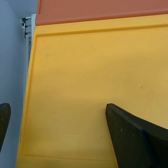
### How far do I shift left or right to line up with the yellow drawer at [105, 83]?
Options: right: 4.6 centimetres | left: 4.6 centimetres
right: 4.6 centimetres

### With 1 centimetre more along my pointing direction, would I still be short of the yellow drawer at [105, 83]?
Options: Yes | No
Yes

